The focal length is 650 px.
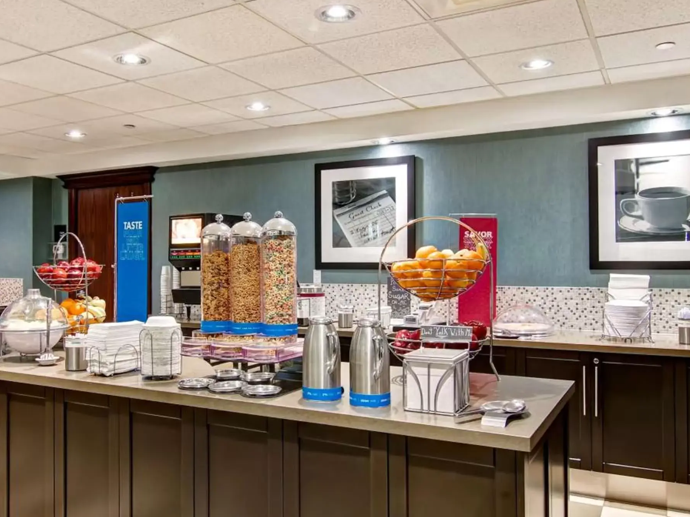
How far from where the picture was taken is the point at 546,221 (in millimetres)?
5701

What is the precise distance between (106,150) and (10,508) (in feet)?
16.6

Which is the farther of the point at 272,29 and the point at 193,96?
the point at 193,96

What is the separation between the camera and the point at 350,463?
244 centimetres

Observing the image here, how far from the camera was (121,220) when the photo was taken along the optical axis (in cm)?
785

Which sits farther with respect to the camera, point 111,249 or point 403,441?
point 111,249

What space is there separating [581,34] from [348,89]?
67.3 inches

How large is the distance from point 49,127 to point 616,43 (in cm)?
491

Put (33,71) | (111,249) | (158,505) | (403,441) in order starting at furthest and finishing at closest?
(111,249) → (33,71) → (158,505) → (403,441)

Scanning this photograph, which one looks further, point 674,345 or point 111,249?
point 111,249

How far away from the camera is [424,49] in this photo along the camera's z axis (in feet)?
13.6

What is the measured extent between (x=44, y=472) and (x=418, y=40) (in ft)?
10.5

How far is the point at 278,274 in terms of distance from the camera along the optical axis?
2.81 metres

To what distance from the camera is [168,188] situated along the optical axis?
24.9 ft

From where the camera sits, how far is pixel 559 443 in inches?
115

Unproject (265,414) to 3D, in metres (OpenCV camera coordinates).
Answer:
(-0.32, 0.62, 2.53)

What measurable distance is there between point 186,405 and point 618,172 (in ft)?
13.6

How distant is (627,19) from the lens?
3756 mm

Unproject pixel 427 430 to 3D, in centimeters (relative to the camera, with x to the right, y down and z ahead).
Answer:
(28, 59, 224)

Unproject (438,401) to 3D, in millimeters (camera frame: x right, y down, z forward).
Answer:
(333, 517, 2367)

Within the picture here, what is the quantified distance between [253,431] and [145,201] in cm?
564

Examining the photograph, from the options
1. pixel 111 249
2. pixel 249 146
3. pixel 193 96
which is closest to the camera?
pixel 193 96

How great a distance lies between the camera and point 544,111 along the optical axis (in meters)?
5.38
